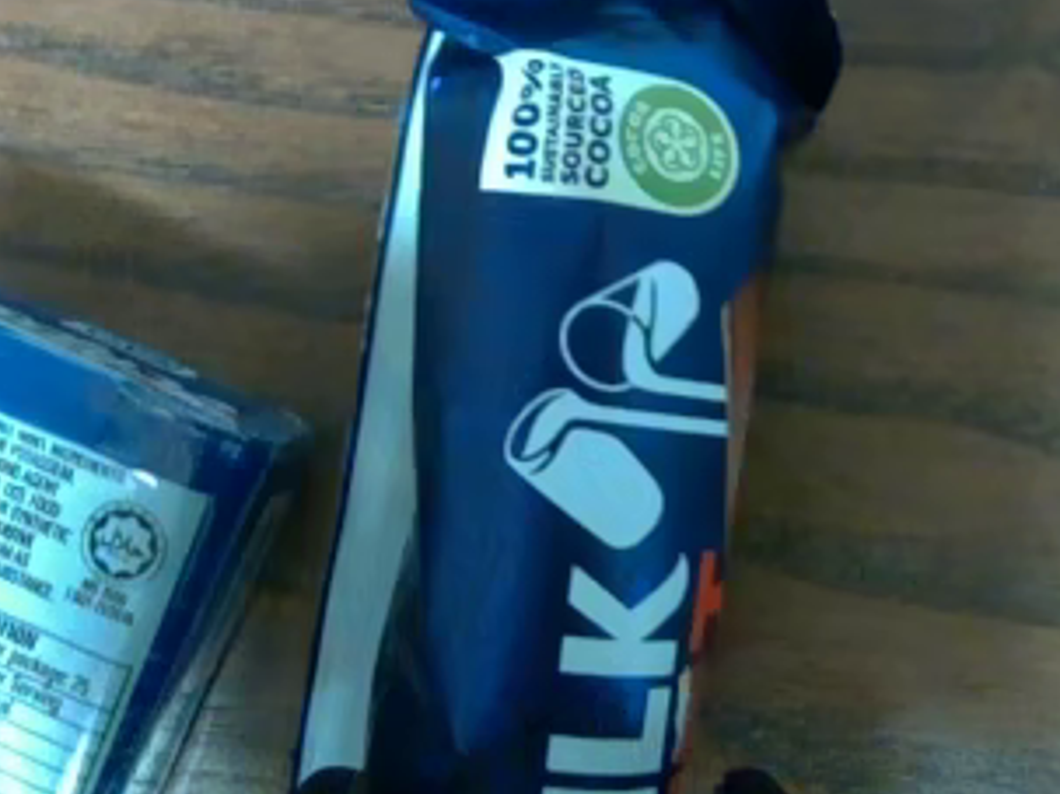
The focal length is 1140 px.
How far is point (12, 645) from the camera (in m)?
0.089
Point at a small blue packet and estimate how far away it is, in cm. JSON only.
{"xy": [22, 491], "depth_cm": 8.8}
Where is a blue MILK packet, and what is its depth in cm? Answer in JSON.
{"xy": [631, 61], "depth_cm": 7.9}
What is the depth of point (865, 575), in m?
0.107
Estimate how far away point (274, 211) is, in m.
0.110
